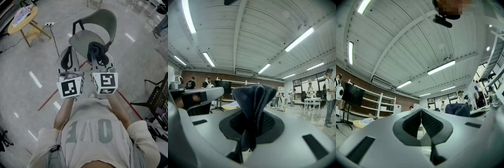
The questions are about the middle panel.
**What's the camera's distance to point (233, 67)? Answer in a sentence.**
I'd estimate 312 cm.

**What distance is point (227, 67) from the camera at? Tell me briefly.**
About 327 cm from the camera.

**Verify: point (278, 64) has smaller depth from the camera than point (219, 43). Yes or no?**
No.

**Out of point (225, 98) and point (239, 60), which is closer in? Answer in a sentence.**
Point (239, 60) is nearer.

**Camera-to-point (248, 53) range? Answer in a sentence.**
I'd say 212 cm.

